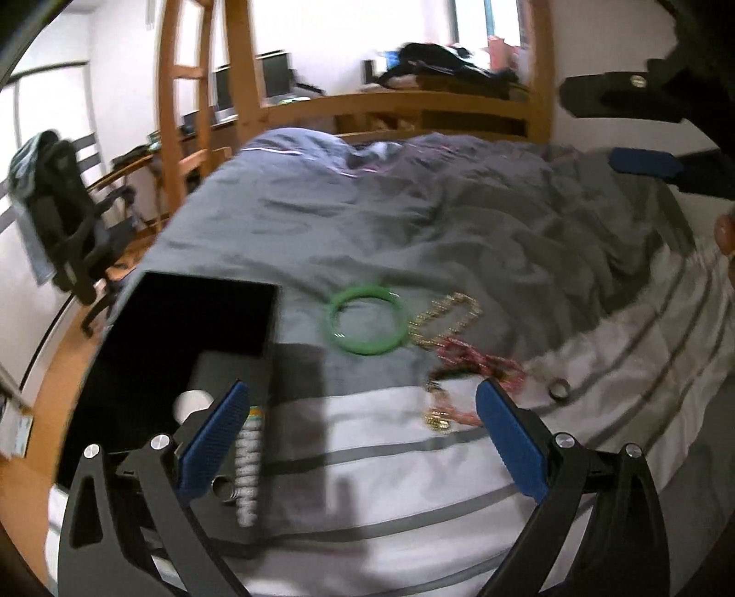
### Find the distance between the spot at 221,512 and the camera. [cm] Answer in a sentence.
Along the camera's viewing axis, the spot at 221,512 is 12.4 cm out.

### At what distance from the camera does the open black jewelry box @ 184,349 appear? [cm] Answer in a sentence.
From where the picture was taken, the open black jewelry box @ 184,349 is about 20.0 cm away.

### Camera distance of the spot at 288,160? [cm] Answer in a sentence.
Seen from the camera, the spot at 288,160 lies at a depth of 46.9 cm.

### distance from camera to the spot at 286,372? [cm] Answer in a sentence.
The estimated depth of the spot at 286,372 from the camera is 21.1 cm.

### Depth reading at the spot at 538,232? [cm] Answer in a sentence.
The camera sees the spot at 538,232 at a depth of 29.8 cm.

### How far into the scene is the spot at 171,184, counting from the camera? [cm] Answer in a sentence.
In camera coordinates, the spot at 171,184 has a depth of 51.1 cm.

### What depth would a depth sensor at the camera report for the spot at 336,270? [cm] Answer in a sentence.
The picture puts the spot at 336,270 at a depth of 28.5 cm.

### What's the distance from my viewpoint to the spot at 241,158? [cm] Answer in a sentence.
The picture puts the spot at 241,158 at a depth of 44.1 cm.

